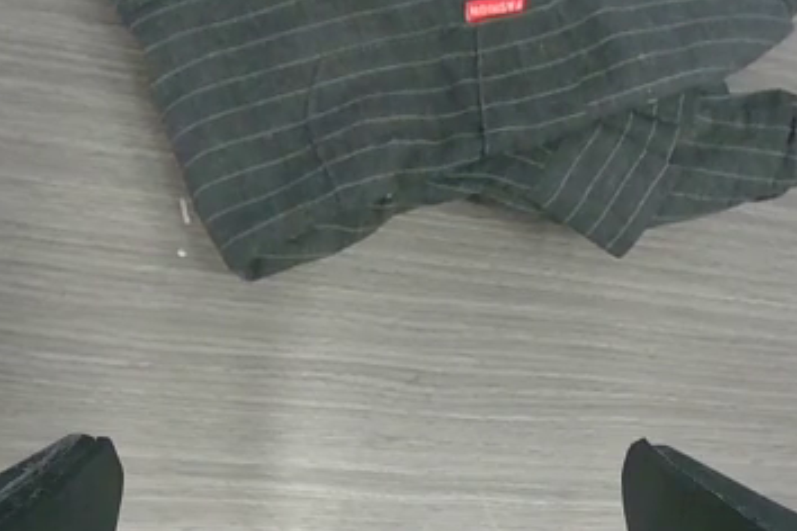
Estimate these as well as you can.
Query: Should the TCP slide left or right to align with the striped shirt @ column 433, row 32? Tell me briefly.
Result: In this image, the striped shirt @ column 433, row 32 sits on the gripper's right.
